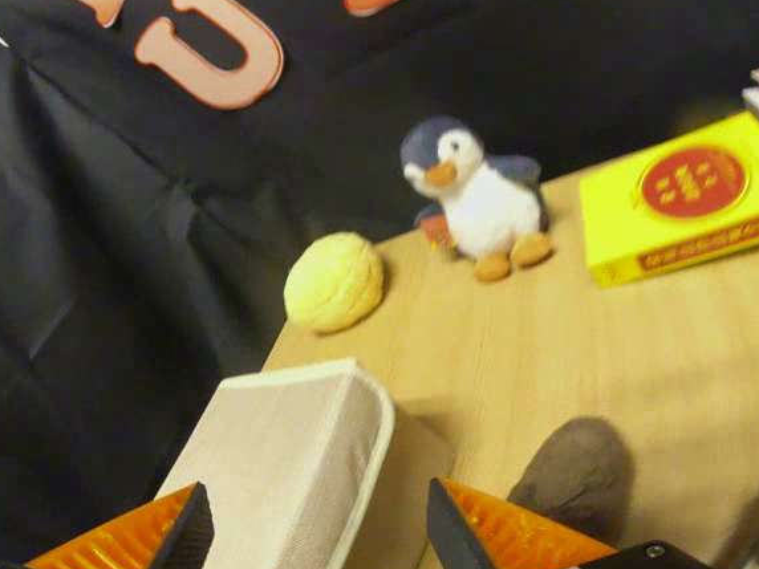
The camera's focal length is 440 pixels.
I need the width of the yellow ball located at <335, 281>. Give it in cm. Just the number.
14.9
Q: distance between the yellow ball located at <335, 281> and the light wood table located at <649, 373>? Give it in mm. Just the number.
433
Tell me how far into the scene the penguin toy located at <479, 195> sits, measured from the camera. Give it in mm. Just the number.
487
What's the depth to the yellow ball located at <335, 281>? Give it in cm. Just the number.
62.1
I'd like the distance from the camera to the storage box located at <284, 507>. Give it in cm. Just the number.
25.4
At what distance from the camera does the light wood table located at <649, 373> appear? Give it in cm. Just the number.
30.0
